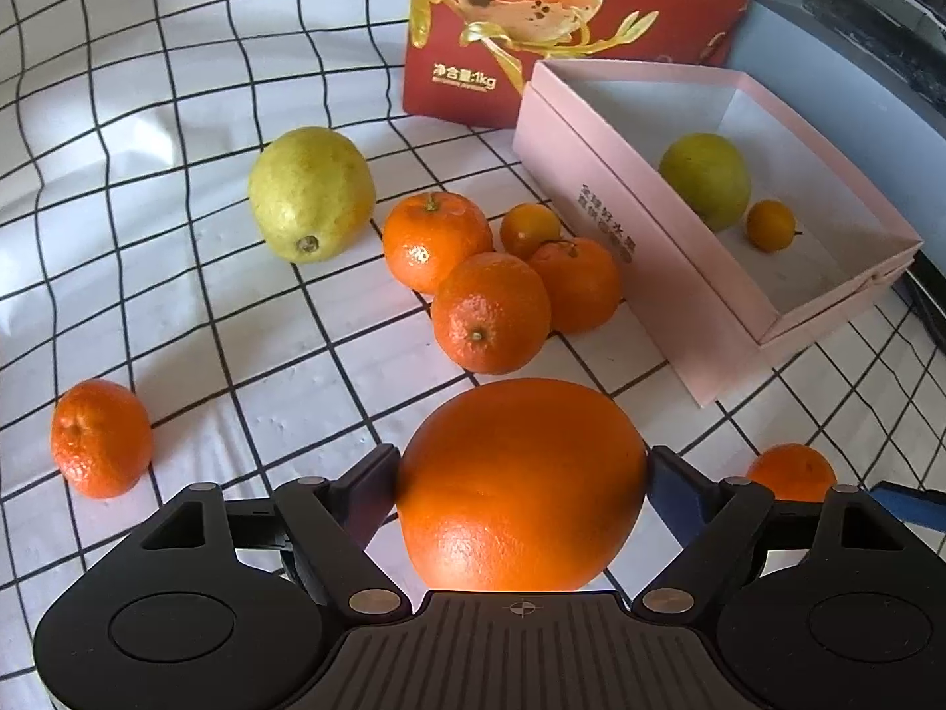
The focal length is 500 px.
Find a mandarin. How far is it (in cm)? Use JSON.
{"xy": [432, 229], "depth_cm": 20.1}
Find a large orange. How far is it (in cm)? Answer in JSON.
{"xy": [520, 484], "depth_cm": 11.1}
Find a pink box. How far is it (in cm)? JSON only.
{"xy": [727, 310], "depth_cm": 18.4}
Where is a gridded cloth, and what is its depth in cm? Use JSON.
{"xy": [155, 54], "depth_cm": 18.5}
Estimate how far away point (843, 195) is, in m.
0.28
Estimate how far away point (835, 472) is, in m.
0.21
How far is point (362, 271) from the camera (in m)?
0.23
